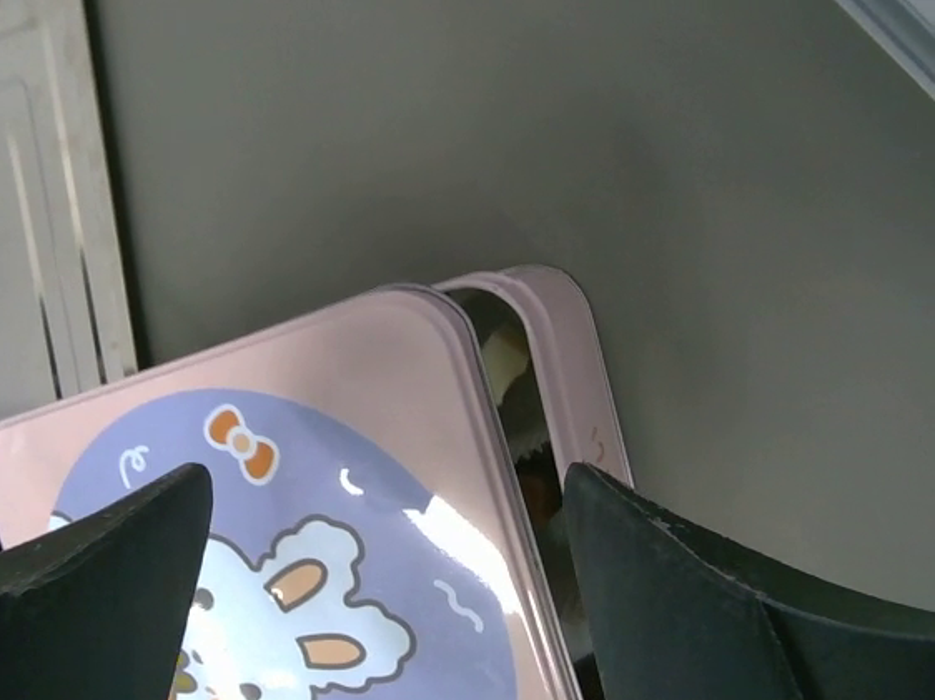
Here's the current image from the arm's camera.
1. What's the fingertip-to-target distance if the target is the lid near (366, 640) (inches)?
2.2 in
